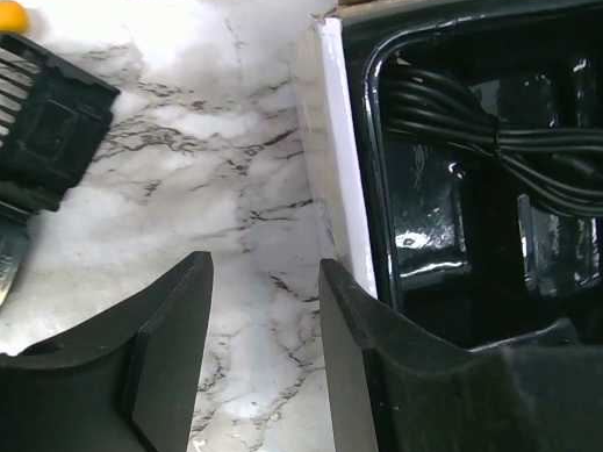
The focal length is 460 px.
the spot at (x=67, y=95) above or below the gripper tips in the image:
above
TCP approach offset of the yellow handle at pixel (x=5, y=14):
2.4 in
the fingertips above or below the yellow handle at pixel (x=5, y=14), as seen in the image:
below
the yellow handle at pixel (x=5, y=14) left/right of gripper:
left
